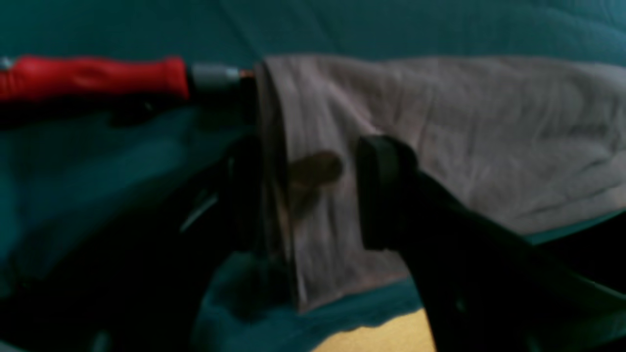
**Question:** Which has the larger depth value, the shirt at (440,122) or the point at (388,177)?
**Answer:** shirt at (440,122)

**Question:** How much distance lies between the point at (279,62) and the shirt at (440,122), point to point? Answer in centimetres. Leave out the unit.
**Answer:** 8

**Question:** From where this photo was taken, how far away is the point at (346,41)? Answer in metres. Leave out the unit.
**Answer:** 0.14

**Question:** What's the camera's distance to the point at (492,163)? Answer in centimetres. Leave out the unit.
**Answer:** 15

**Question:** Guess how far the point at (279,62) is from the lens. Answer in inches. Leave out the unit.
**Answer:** 4

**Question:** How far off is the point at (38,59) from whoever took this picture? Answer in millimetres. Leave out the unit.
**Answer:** 98

